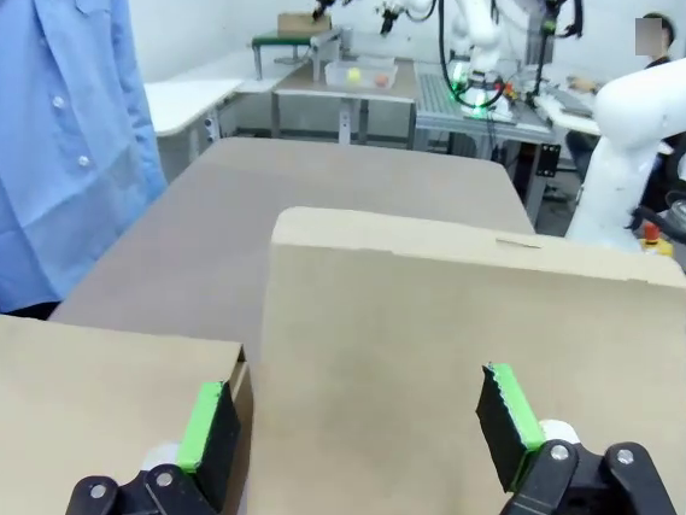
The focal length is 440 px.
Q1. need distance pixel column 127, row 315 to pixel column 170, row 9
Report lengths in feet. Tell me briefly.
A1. Somewhere around 8.6 ft.

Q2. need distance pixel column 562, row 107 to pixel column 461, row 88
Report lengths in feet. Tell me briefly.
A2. Somewhere around 1.7 ft.

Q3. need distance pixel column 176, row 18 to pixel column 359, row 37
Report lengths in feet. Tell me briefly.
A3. Somewhere around 3.9 ft.

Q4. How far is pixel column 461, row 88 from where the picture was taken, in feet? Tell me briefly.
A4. About 5.6 ft.

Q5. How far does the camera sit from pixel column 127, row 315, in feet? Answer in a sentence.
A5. It's roughly 1.4 ft from the lens.

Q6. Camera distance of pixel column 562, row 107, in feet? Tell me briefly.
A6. 5.8 ft from the camera.

